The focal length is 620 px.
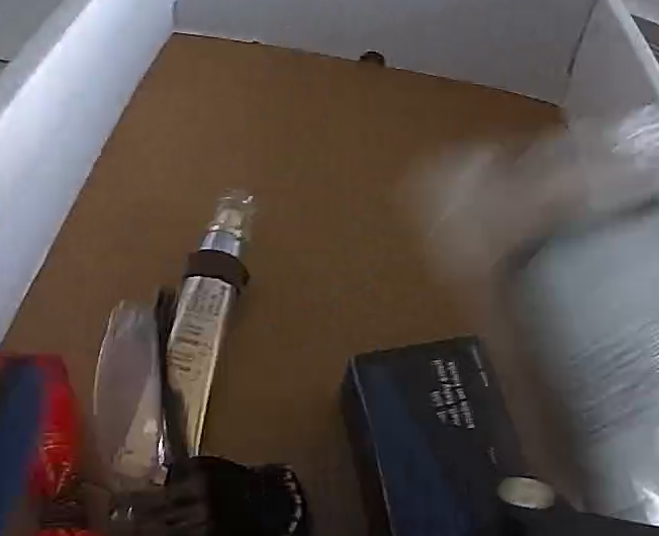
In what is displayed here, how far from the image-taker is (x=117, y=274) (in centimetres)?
28.1

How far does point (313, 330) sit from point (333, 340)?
0.036 feet

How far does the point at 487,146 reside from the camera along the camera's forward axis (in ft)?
1.22

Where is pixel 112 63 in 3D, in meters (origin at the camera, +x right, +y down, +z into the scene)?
(-0.119, -0.114, 0.314)

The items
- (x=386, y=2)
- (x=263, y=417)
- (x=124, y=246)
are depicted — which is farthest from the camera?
(x=386, y=2)

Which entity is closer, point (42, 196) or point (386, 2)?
point (42, 196)

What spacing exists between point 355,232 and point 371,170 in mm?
46

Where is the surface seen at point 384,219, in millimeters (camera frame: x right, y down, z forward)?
(30, -25, 327)

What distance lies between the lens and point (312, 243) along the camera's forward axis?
0.32 meters

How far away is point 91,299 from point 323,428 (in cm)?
12.1

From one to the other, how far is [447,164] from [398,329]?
4.69 inches

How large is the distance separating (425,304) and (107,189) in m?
0.18

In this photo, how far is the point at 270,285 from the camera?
0.972 feet

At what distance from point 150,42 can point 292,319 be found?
0.684 ft

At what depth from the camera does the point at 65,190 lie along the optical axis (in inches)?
11.33

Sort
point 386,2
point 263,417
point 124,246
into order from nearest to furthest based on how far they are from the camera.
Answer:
1. point 263,417
2. point 124,246
3. point 386,2

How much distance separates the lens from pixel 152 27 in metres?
0.36

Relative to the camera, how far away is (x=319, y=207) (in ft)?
1.08

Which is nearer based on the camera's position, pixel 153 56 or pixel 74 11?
pixel 74 11

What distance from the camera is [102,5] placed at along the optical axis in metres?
0.29

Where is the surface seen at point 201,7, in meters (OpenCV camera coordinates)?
(-0.084, -0.179, 0.389)

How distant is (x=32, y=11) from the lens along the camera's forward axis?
1399 mm
